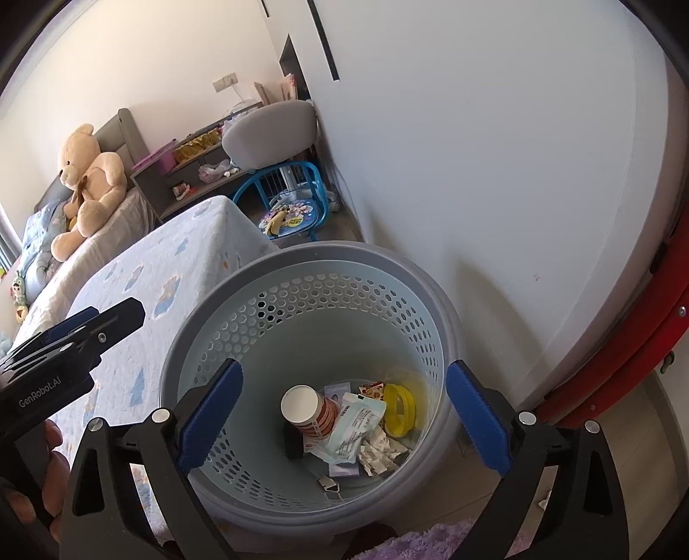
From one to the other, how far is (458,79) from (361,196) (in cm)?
57.7

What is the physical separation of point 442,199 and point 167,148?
1887 mm

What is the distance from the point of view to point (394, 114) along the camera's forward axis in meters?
0.28

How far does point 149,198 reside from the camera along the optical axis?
110.9cm

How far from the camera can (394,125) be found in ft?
0.97

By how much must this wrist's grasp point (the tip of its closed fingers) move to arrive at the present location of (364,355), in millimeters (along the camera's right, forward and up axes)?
(26, 239, -59)

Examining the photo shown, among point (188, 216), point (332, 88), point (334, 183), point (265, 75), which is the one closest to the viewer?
point (332, 88)

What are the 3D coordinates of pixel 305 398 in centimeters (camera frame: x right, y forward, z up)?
(-5.0, 31.1, -13.8)

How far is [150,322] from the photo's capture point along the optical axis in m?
0.31

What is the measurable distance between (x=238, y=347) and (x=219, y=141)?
67.26 inches

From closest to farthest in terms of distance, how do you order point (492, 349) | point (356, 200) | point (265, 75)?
point (492, 349) < point (356, 200) < point (265, 75)

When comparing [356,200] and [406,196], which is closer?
[406,196]

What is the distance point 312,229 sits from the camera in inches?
35.86

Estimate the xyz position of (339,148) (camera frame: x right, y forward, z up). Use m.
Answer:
(-0.017, 0.708, 0.415)

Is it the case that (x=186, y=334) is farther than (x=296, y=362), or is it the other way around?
(x=296, y=362)

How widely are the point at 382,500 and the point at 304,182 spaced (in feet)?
3.94

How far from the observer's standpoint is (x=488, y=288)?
23.5cm

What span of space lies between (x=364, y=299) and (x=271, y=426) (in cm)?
22.8

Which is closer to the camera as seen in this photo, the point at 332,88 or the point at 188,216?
the point at 332,88

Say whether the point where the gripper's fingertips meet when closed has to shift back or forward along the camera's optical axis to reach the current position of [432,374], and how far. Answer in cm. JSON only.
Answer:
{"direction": "forward", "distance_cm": 8.3}

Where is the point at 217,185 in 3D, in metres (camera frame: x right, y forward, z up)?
(-0.656, 1.171, 0.528)

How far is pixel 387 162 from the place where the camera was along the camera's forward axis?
0.39 metres

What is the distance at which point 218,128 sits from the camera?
4.505ft

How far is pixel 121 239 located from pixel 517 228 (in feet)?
5.14

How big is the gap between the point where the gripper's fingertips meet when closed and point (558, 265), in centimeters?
14.7

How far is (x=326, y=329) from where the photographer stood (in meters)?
0.34

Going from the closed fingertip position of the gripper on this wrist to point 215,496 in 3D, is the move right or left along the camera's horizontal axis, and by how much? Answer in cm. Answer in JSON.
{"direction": "left", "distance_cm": 8.6}
